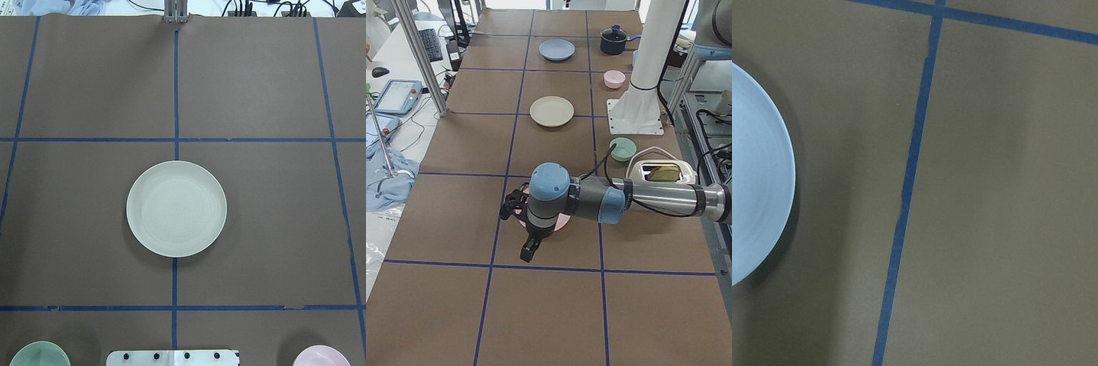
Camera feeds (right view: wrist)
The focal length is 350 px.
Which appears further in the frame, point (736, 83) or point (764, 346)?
point (764, 346)

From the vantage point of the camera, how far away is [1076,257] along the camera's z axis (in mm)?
348

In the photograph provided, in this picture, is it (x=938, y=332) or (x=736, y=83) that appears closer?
(x=736, y=83)

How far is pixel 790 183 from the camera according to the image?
0.31 meters

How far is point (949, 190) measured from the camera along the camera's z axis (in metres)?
0.34

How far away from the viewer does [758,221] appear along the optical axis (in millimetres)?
324

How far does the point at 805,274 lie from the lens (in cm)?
33.4

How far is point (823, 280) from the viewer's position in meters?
0.34

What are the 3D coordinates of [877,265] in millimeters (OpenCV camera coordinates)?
(-36, 79, 337)

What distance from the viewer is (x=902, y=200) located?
1.106ft

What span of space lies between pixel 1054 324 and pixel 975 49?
27.5 cm

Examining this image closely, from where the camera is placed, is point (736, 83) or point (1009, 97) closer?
point (736, 83)

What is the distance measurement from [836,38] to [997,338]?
326 mm

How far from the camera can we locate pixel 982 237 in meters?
0.34

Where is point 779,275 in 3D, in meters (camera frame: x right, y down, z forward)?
(-0.130, 0.089, 0.333)

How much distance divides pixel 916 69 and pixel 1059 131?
14.9cm

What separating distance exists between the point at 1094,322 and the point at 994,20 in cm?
30.7

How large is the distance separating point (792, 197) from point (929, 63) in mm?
179

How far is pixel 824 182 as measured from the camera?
1.093 ft

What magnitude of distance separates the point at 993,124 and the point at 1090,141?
96 mm

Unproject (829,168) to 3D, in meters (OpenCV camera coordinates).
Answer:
(-0.081, -0.014, 0.333)
